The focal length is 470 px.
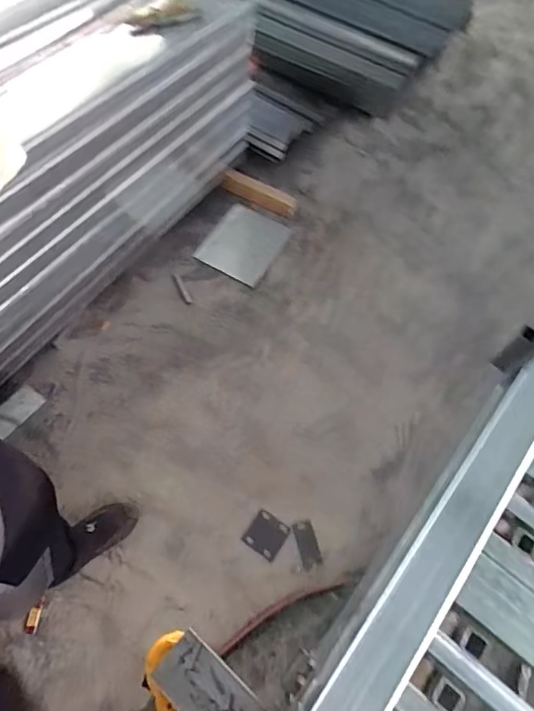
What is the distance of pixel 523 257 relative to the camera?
173.0cm

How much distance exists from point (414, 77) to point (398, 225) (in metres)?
0.69

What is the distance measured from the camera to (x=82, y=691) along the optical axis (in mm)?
1105

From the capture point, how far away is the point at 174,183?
1.82 meters

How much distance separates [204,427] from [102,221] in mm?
756

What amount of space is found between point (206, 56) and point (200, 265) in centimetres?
62.2

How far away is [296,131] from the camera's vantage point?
1950 mm

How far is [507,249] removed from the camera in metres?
1.73

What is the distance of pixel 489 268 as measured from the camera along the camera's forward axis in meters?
1.71

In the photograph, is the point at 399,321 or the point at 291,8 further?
the point at 291,8

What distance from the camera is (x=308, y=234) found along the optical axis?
5.735 feet

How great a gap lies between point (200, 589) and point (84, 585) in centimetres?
28.6

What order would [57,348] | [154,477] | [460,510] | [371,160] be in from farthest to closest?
1. [371,160]
2. [57,348]
3. [154,477]
4. [460,510]

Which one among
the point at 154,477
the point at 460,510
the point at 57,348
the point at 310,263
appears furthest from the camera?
the point at 310,263

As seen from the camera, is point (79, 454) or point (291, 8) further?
point (291, 8)

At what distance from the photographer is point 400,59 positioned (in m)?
1.95

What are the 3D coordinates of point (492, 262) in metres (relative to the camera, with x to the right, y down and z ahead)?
(0.824, -0.341, 1.734)

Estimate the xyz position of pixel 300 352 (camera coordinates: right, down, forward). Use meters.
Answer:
(0.110, -0.011, 1.561)

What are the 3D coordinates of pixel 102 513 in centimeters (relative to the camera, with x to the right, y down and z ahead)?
(-42.3, 40.5, 121.9)

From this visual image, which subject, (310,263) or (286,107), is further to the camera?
(286,107)

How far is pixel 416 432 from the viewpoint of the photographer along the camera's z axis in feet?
4.68

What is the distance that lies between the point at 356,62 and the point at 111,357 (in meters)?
1.57

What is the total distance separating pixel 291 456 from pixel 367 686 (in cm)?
100.1
